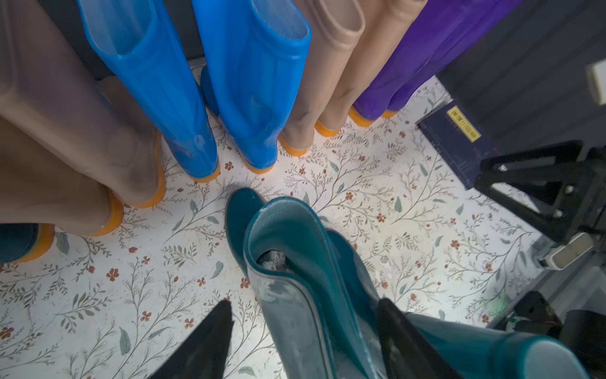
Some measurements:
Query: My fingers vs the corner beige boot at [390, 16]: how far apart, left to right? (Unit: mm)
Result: I'd say 97 millimeters right.
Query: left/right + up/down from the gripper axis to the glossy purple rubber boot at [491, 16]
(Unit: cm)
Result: Go 26 centimeters right and 16 centimeters up.
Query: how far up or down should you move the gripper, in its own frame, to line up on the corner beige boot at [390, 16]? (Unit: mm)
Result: Shift 141 millimeters up.
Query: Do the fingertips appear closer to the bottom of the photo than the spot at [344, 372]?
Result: No.
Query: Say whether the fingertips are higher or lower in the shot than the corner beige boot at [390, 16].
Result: In the shot, the fingertips appear lower than the corner beige boot at [390, 16].
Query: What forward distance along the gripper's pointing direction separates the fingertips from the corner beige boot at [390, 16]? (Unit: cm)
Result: About 23 centimeters along the axis.
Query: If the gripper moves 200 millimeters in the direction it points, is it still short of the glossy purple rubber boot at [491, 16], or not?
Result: yes
